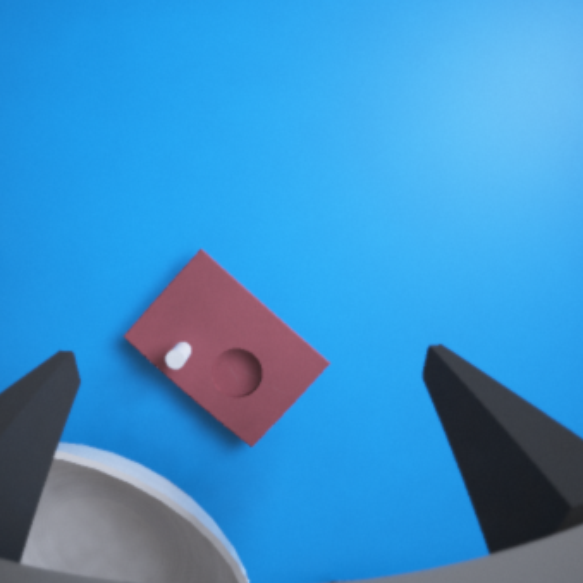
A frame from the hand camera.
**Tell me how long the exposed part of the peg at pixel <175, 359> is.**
21 millimetres

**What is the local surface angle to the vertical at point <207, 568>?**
46°

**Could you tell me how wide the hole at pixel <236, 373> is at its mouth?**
21 millimetres

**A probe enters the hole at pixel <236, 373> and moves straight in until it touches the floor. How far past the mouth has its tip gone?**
5 millimetres

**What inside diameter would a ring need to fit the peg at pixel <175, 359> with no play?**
7 millimetres

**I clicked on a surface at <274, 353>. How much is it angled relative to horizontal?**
0°

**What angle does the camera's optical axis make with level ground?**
83°

